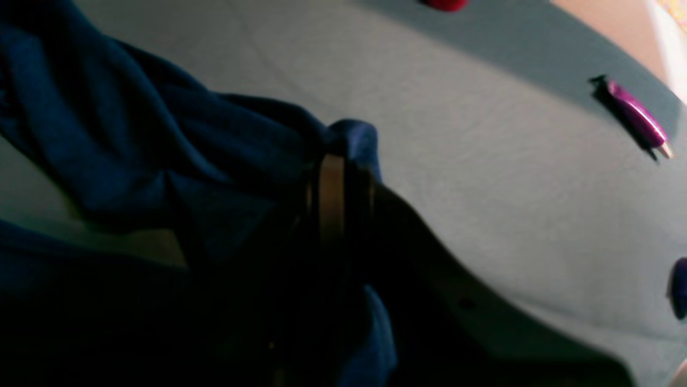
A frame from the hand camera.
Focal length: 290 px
Need to know the nearer one: the spot at (400, 160) or the spot at (160, 229).
spot at (160, 229)
For the log: distance between the spot at (590, 234) and the spot at (535, 218) in centimeters? Just the number.
6
Give me the depth of the spot at (502, 268). (in centimeters) Just the number.
20
What's the depth of the spot at (535, 218) in this frame in centimeters? Just the number.
21
